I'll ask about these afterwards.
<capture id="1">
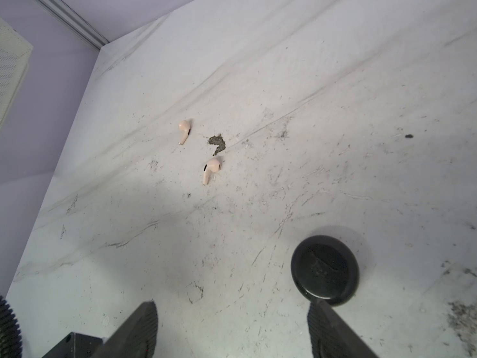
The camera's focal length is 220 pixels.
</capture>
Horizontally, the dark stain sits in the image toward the right.
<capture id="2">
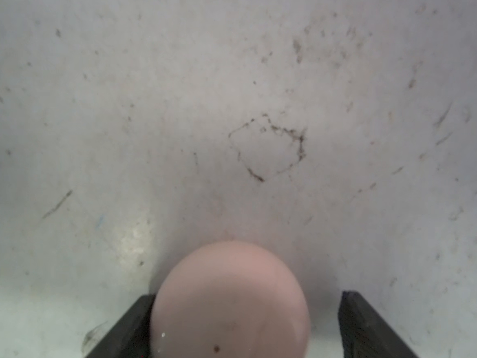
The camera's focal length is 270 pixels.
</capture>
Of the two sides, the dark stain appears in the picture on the left.
